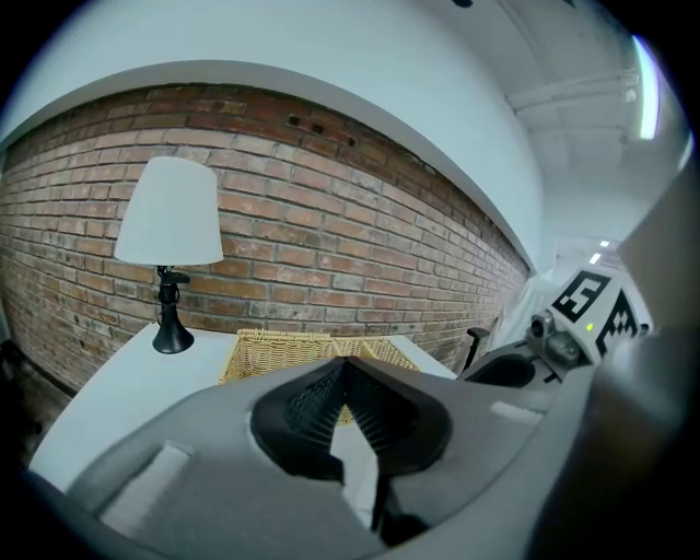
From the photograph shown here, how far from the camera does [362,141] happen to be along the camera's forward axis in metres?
0.467

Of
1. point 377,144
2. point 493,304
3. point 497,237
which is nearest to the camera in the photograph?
point 377,144

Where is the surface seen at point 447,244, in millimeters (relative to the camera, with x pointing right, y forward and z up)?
(493, 736, 167)

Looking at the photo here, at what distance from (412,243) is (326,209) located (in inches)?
14.66

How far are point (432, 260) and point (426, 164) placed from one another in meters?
0.429

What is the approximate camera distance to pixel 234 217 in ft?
1.249

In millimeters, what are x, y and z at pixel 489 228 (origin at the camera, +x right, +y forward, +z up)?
(973, 908, 347)

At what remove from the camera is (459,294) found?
2.881 ft

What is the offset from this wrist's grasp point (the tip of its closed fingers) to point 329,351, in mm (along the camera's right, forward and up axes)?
(-44, 199, -92)

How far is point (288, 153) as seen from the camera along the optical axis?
394mm

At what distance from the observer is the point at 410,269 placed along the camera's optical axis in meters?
0.663

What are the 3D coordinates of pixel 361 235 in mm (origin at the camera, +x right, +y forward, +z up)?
(45, 541, 143)

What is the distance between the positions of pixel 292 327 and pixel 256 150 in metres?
0.546

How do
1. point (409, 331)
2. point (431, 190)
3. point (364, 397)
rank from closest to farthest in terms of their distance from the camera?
point (364, 397), point (431, 190), point (409, 331)

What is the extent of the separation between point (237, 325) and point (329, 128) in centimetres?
68.0

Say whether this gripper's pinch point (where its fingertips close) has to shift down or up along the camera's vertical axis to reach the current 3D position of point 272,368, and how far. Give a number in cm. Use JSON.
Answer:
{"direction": "down", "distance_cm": 12.0}

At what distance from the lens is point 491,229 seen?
92.5cm

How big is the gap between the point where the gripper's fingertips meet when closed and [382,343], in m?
0.272

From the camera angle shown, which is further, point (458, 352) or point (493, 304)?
point (493, 304)

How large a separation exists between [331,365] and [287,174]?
0.498 m

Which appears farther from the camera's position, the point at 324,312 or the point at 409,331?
the point at 409,331

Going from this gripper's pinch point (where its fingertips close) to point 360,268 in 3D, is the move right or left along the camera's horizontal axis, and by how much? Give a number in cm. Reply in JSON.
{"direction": "right", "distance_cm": 3.4}

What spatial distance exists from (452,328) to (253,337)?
1085 millimetres

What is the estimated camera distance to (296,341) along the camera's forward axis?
286 millimetres

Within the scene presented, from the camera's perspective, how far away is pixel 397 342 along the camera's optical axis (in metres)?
0.545

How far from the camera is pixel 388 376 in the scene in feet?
0.244

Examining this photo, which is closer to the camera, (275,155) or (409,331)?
(275,155)
